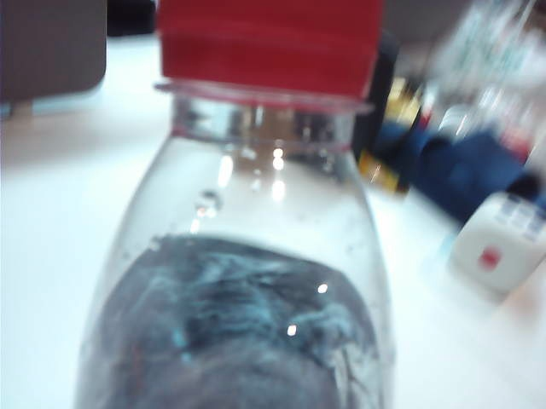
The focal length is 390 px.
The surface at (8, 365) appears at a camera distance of 26 cm.
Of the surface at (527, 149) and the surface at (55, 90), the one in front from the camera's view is the surface at (55, 90).
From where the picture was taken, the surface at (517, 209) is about 45 cm away.
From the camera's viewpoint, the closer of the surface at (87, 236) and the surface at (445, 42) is the surface at (87, 236).
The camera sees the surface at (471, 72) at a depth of 95 cm.
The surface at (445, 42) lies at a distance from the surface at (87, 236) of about 106 cm.
